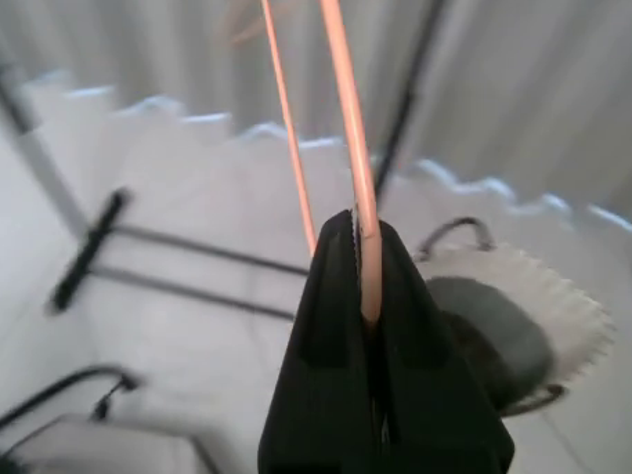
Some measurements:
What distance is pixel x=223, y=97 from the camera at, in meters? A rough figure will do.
Roughly 1.46 m from the viewpoint.
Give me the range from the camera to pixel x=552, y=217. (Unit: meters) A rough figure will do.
Pixel x=552, y=217 sits about 1.52 m away.
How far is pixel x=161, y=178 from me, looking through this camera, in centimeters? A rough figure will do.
The depth is 141 cm.
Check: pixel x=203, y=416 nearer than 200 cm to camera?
Yes.
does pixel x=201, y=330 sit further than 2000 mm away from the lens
No.
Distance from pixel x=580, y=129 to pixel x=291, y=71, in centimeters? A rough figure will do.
It's about 85 cm.
